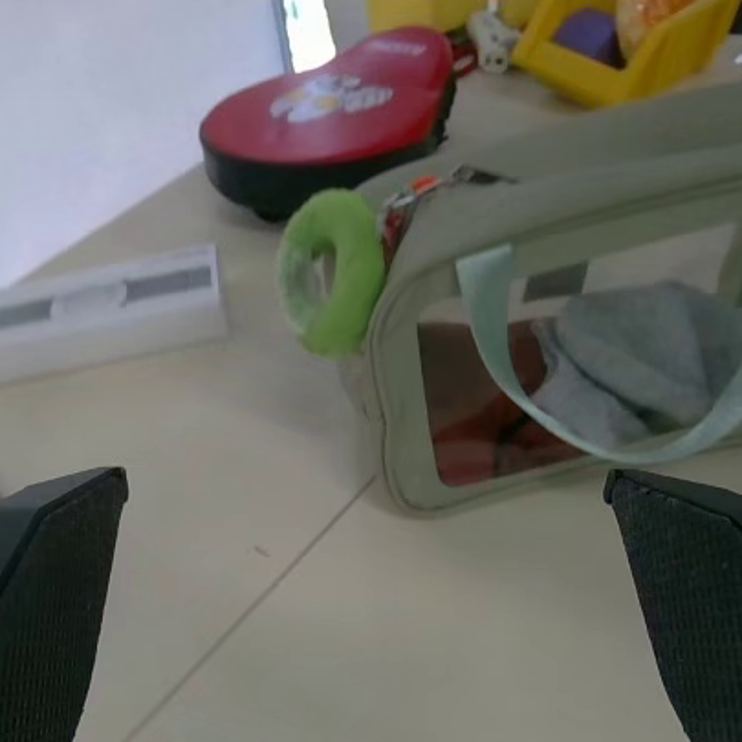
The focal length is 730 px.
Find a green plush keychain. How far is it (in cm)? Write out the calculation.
Location: (332, 270)
Opposite edges: (332, 189), (332, 358)
Span in the image = 358 - 189 = 169 px
Real span: about 6.9 cm
Distance = focal length * real span / span in the image = 730 * 6.9 / 169 = 29.8 cm
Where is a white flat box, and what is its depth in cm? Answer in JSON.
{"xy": [96, 310], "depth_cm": 49.3}
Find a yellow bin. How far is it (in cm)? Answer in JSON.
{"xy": [625, 43], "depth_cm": 59.2}
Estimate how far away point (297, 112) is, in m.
0.585
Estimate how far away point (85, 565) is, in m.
0.086
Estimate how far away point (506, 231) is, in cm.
26.6
